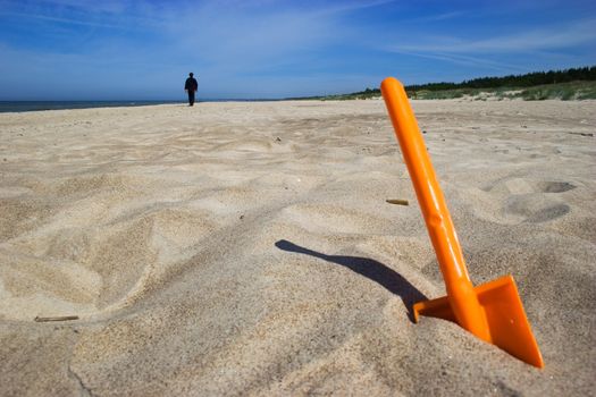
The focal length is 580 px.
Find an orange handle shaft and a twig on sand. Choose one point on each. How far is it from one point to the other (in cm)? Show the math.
Orange handle shaft: at (435, 211), depth ≈ 58.3 cm
Twig on sand: at (57, 318), depth ≈ 65.5 cm
Difference across the image ≈ 43.0 cm
Depth difference = 65.5 - 58.3 = 7.2 cm
Total distance = √(difference across the image² + depth difference²) = √(43.0² + 7.2²) = 43.6 cm
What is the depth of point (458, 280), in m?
0.574
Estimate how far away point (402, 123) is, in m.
0.584
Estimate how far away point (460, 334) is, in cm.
57.2
